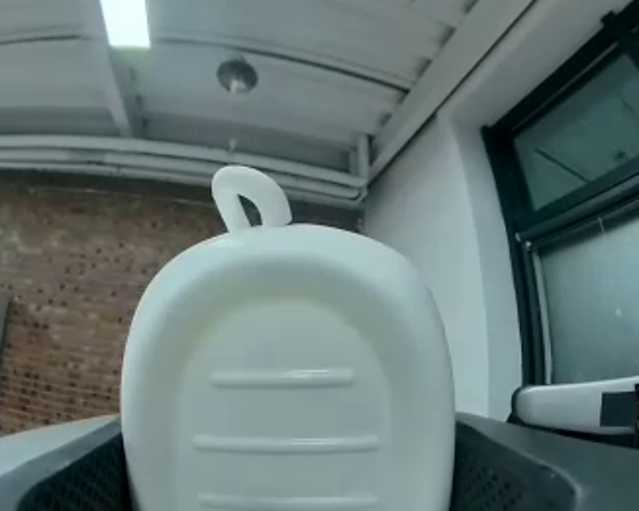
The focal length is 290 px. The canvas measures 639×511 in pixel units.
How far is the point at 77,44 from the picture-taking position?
115.5 cm

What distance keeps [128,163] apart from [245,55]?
102.3cm

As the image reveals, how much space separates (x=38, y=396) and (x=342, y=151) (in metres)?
2.789

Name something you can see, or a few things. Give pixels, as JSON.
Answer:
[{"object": "soap dish", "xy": [291, 453]}]

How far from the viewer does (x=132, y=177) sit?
189.7 centimetres

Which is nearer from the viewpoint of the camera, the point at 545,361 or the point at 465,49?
the point at 545,361

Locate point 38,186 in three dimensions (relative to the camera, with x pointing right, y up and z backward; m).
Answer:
(-2.058, 0.553, -1.608)

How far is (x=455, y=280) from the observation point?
1.407 metres

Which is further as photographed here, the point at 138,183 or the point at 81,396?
the point at 138,183

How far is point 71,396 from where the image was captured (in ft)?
4.369

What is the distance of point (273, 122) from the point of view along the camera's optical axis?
1985mm

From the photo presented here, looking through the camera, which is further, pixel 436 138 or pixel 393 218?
pixel 393 218

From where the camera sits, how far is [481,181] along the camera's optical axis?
4.818 ft

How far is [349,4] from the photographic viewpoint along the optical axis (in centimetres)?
121.9

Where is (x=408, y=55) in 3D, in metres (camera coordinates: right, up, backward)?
(0.521, 1.122, -1.496)

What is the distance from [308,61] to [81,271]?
6.347 ft

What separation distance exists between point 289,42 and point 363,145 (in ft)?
3.045

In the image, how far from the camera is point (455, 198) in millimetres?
1482
